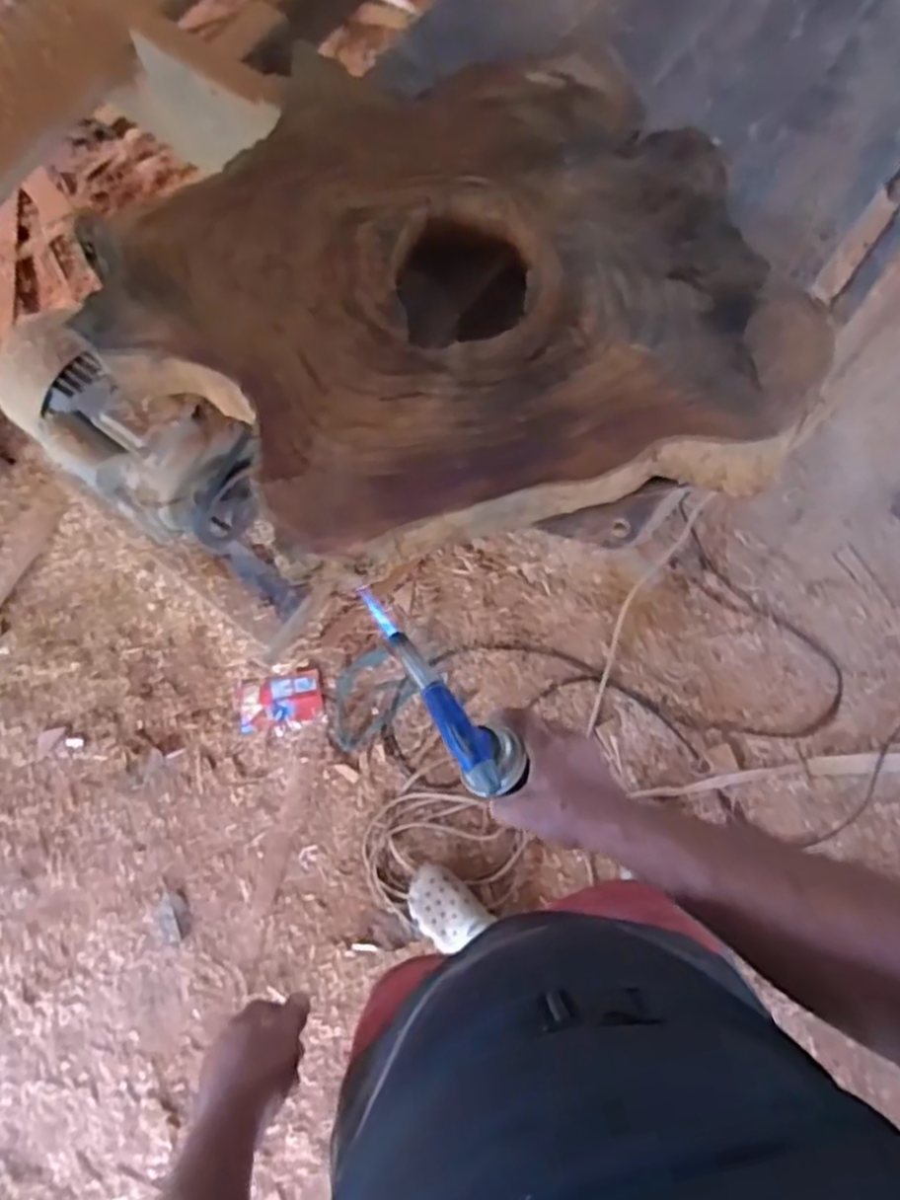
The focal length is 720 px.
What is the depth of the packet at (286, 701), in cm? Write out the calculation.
Edges: (238, 710), (323, 693)
Real span ≈ 17.8 cm
Span in pixels = √((323 − 238)² + (710 − 693)²) = 87 px
Distance = focal length × real span / span in pixels = 720 × 17.8 / 87 = 147.3 cm
